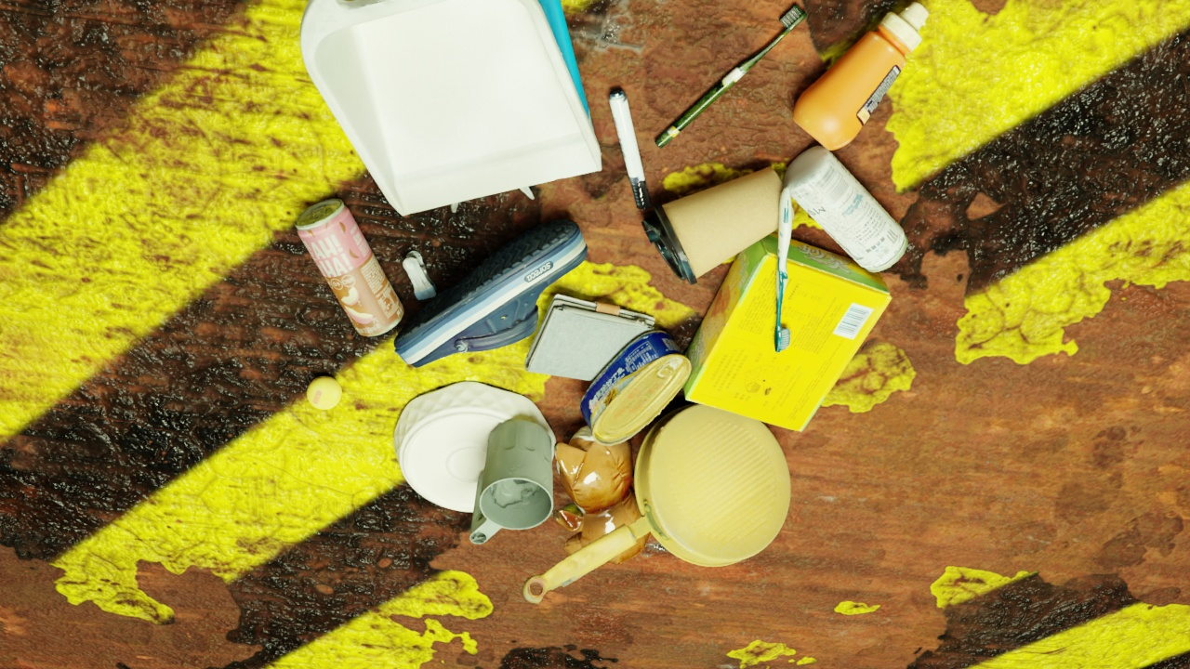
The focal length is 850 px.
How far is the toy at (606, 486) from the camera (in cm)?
108.6
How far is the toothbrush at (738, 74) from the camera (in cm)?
83.1
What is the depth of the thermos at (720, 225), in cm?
88.3
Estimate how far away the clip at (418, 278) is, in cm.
94.6
